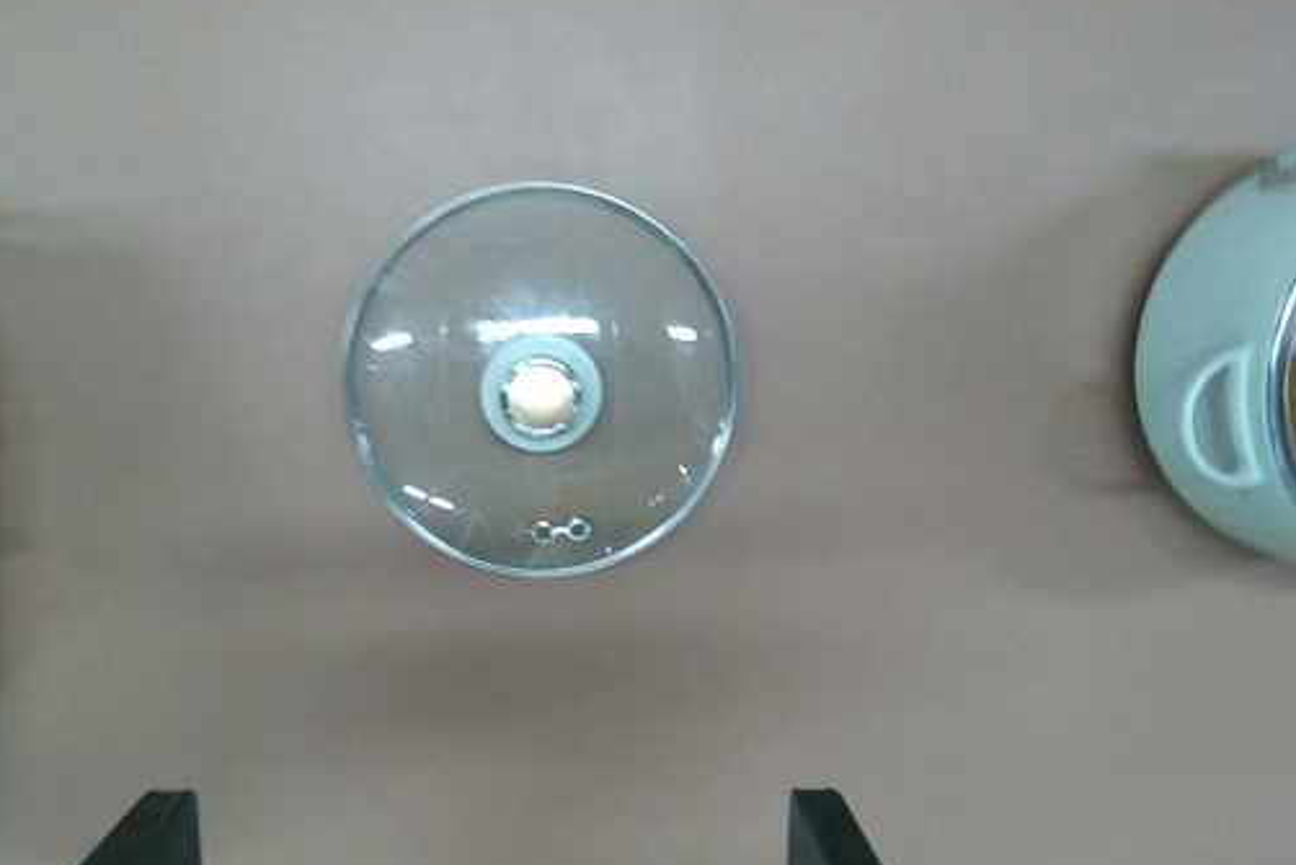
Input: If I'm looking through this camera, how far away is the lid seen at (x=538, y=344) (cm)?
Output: The lid seen at (x=538, y=344) appears at a camera distance of 58.2 cm.
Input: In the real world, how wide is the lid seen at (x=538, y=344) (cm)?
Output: The estimated width of the lid seen at (x=538, y=344) is 23.6 cm.
